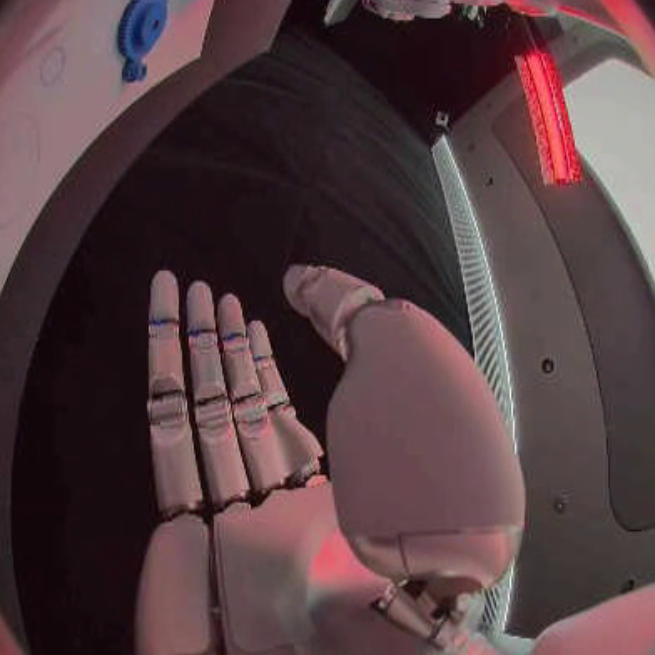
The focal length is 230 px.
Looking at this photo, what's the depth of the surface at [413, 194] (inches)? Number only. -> 65
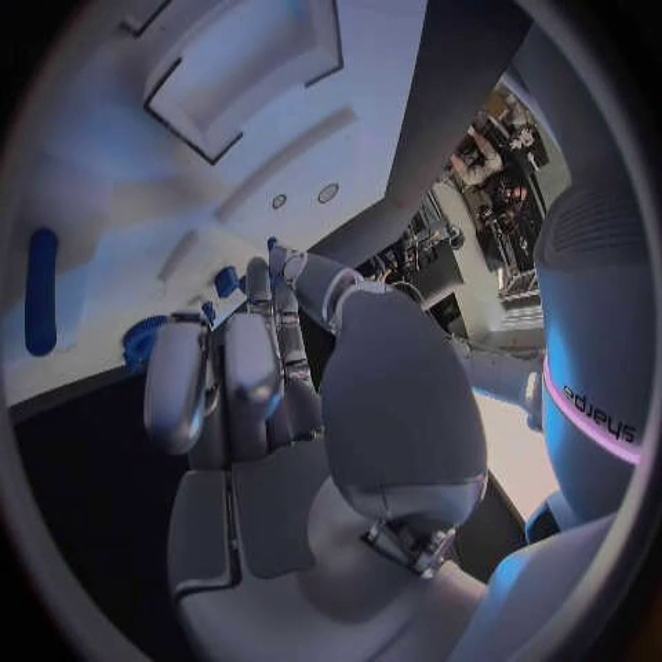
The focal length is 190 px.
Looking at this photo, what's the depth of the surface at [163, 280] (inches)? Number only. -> 5
